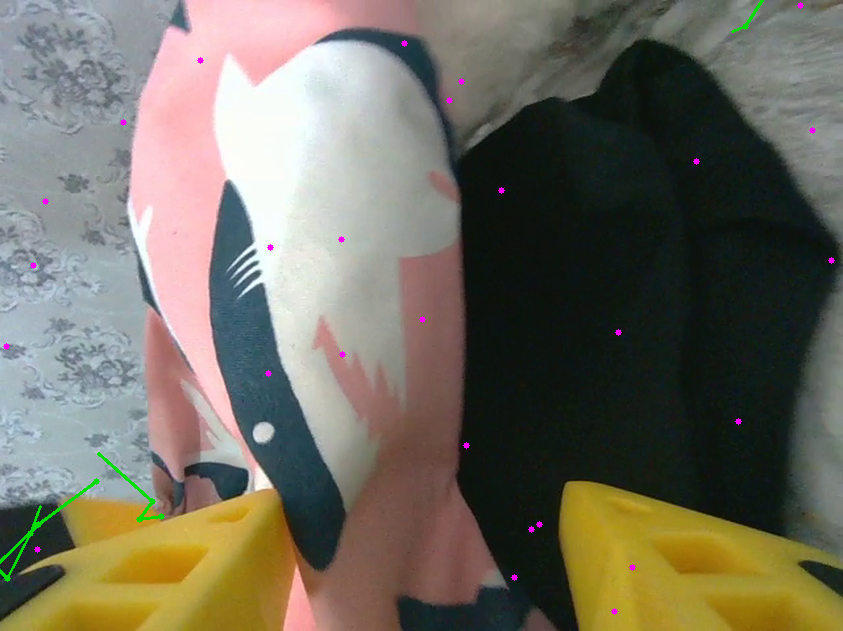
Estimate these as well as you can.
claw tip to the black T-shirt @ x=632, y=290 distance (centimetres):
6.8
